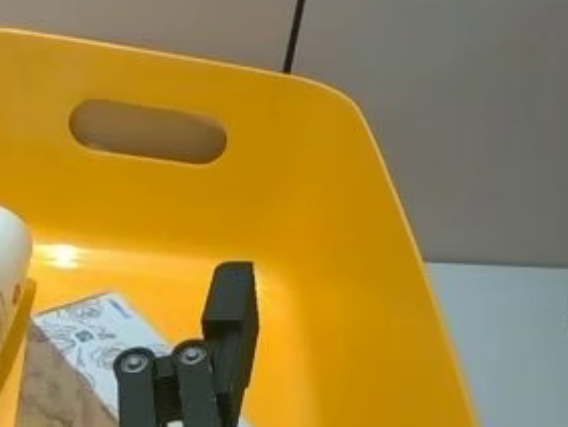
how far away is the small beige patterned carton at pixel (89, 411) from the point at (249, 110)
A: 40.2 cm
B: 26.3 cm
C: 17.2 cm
C

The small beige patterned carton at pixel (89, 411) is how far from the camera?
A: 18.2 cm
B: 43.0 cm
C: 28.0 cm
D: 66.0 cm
C

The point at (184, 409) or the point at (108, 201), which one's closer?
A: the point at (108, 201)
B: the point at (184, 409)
B

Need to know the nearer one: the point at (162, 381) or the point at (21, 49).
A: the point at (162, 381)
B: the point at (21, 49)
A

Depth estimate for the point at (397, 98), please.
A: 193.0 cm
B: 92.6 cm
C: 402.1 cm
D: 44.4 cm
D

